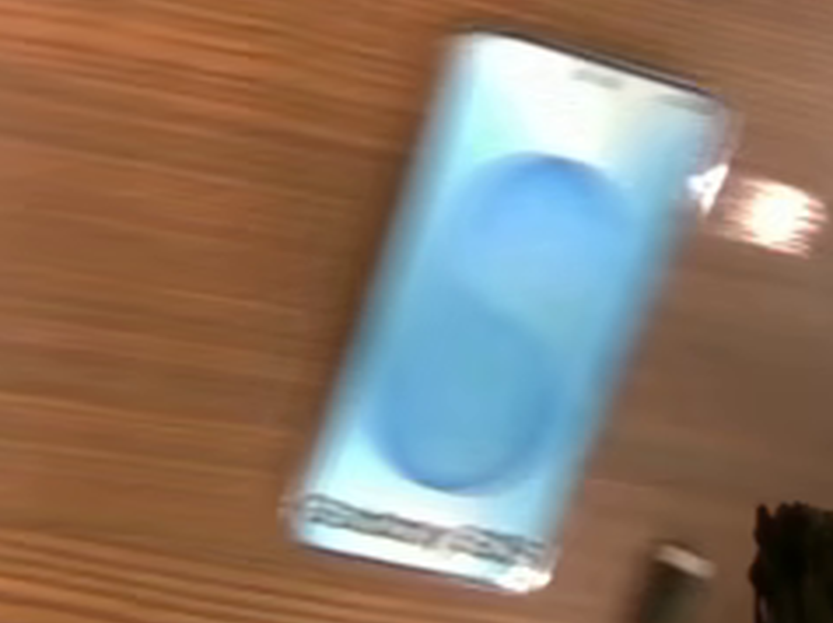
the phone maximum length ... 5.9 in
